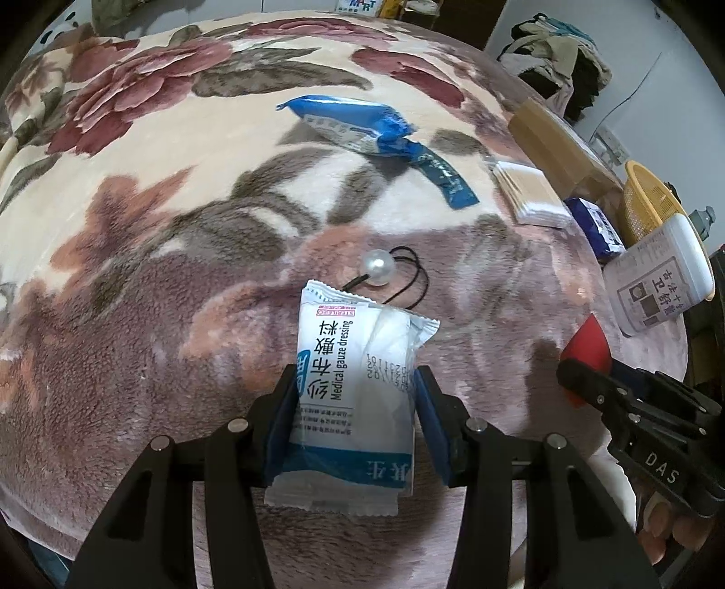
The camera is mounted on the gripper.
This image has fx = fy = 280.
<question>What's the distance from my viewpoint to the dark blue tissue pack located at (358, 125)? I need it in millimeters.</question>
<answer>189 mm</answer>
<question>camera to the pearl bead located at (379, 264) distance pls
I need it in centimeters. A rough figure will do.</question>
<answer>17 cm</answer>
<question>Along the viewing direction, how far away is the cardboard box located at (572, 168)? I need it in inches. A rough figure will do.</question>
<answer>10 in</answer>
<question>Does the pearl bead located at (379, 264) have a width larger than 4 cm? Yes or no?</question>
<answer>No</answer>
